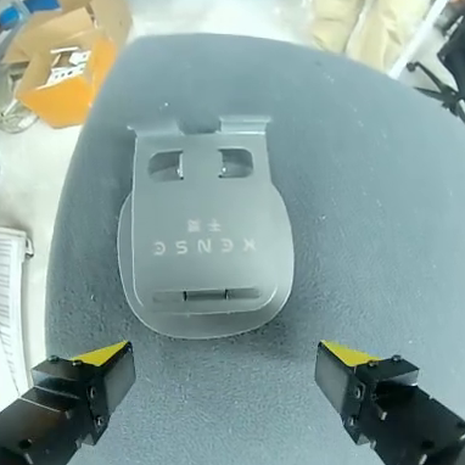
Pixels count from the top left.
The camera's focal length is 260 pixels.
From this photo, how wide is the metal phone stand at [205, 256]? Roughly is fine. It measures about 9 cm.
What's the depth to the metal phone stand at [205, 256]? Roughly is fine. About 10 cm.
